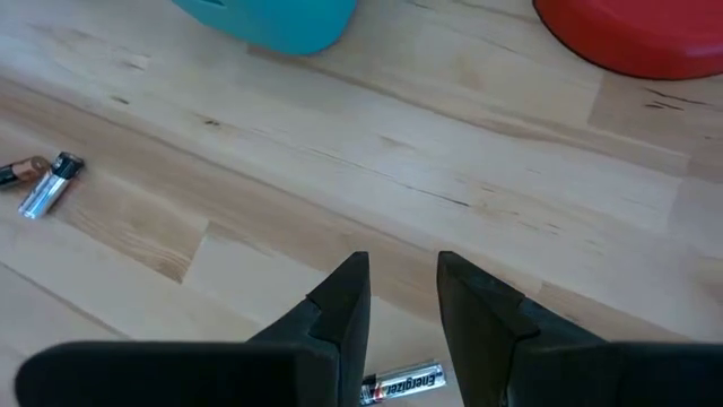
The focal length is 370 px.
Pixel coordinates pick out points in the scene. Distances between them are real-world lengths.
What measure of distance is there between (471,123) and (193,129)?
179 millimetres

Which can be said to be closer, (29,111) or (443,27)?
(443,27)

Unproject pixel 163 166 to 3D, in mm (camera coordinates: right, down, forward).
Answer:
(-135, -27, 245)

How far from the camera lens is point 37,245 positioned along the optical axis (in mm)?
253

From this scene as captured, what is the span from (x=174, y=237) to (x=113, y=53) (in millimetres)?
151

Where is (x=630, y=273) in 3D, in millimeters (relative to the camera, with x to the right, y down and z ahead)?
(133, 33, 184)

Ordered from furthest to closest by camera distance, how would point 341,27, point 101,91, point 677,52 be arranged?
point 101,91
point 341,27
point 677,52

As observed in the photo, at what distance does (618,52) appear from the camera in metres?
0.19

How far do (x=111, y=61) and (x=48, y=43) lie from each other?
64mm

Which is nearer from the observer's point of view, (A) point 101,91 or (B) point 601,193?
(B) point 601,193

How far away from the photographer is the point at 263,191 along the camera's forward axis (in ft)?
0.75

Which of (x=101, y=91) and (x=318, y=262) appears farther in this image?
(x=101, y=91)

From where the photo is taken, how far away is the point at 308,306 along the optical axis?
0.238 feet

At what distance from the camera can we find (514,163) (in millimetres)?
203

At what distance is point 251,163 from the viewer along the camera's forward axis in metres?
0.23

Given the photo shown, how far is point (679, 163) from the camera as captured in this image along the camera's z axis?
0.616 feet

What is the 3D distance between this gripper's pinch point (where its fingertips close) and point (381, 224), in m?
0.10

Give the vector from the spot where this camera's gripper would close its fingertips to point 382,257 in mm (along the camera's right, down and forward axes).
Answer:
(-1, 9, 99)

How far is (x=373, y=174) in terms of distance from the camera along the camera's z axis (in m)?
0.22

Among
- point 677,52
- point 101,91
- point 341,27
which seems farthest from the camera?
point 101,91

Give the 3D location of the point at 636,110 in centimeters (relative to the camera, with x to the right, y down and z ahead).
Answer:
(14.5, -5.2, 19.6)

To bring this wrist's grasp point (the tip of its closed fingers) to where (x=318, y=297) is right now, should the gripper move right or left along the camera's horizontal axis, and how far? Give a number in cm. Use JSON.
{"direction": "left", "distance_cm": 2.0}

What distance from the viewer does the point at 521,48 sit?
0.698ft

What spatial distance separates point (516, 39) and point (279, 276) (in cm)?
19.7

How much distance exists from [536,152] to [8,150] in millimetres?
366

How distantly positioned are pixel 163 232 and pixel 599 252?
25.6cm

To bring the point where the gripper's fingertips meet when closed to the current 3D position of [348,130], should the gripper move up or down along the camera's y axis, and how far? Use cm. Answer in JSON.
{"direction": "up", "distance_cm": 6.5}
